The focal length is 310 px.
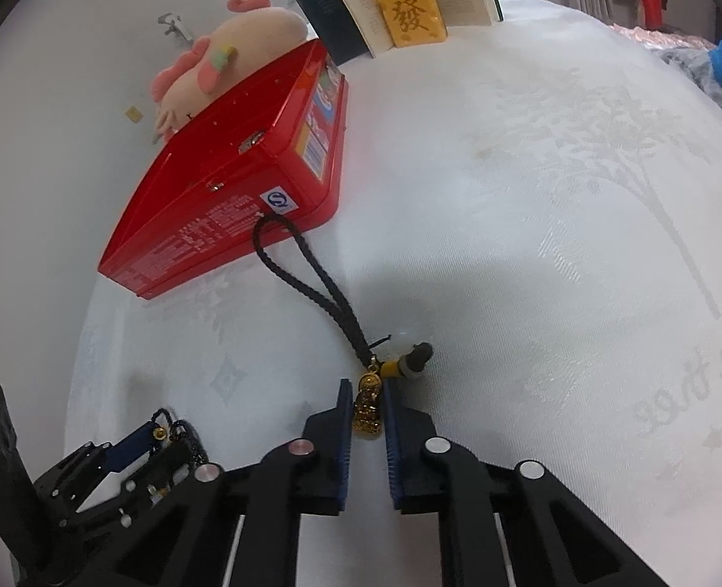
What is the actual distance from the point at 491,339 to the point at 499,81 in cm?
21.2

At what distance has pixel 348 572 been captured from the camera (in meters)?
0.089

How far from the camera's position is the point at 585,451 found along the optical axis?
7.6 centimetres

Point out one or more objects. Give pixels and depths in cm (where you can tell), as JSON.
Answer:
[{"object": "gold figure pendant", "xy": [367, 411], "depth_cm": 11.3}, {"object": "black braided cord", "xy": [312, 278]}]

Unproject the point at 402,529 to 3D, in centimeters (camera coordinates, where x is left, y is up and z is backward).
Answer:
(-1.5, -9.0, -9.2)

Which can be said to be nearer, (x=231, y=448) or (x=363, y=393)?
(x=363, y=393)

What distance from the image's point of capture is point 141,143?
1.120 meters

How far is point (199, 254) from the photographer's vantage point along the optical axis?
8.22 inches

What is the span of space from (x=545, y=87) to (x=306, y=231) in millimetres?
211

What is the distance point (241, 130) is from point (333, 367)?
35.2 cm

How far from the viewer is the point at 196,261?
21.6cm

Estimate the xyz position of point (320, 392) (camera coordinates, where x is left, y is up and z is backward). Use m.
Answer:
(0.019, -0.046, -0.136)

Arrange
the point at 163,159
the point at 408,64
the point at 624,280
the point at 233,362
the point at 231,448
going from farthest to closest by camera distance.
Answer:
1. the point at 163,159
2. the point at 408,64
3. the point at 233,362
4. the point at 231,448
5. the point at 624,280

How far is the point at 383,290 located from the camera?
14.5cm

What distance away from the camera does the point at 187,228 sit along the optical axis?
0.183 metres

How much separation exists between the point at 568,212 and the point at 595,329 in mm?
59

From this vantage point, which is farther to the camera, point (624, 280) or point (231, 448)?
point (231, 448)

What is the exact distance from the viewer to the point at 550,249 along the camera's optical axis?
0.116m
